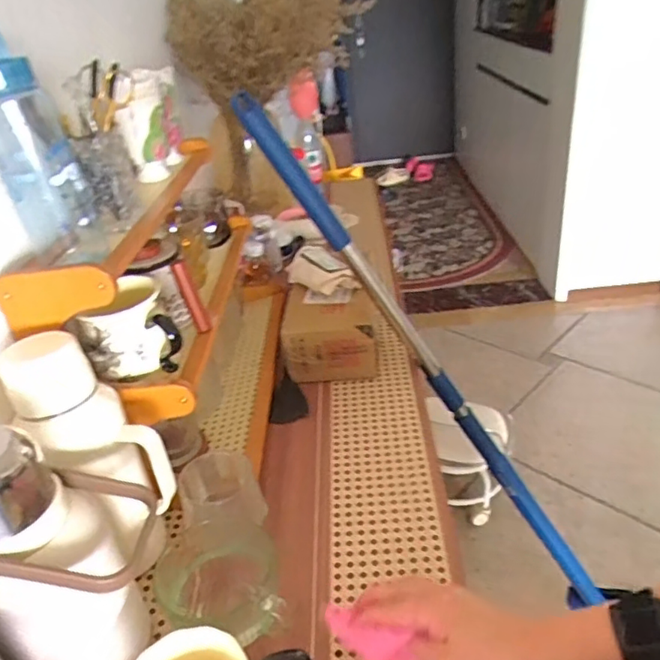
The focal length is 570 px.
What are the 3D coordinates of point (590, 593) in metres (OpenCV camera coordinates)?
(0.458, 0.463, 0.996)

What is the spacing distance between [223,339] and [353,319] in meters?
0.20

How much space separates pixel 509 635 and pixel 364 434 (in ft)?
1.06

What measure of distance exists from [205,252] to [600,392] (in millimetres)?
1376

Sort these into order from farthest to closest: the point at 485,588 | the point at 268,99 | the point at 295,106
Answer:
the point at 485,588, the point at 295,106, the point at 268,99

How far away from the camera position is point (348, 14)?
3.094 feet

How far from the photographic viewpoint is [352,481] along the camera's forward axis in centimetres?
64.2

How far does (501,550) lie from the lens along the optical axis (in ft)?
4.63

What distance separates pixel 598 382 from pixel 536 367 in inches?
7.67

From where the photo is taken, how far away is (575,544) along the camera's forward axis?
1.34 m

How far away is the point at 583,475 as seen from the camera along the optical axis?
1.53 metres

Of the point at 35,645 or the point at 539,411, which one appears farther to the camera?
the point at 539,411

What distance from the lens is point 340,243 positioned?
0.71m

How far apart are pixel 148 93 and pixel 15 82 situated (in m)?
0.24

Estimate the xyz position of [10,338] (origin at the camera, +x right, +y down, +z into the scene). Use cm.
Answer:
(-28.7, 0.8, 51.0)

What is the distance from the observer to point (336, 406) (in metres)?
0.76

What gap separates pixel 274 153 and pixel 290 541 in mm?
431

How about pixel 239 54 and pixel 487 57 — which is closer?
pixel 239 54

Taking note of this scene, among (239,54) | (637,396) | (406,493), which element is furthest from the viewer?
(637,396)

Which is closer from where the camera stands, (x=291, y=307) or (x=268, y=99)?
(x=291, y=307)

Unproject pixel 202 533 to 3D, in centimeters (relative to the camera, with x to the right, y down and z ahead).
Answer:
(-11.7, 18.8, 52.4)

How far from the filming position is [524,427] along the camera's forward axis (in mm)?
1695

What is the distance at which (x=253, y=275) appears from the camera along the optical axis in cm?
98.5
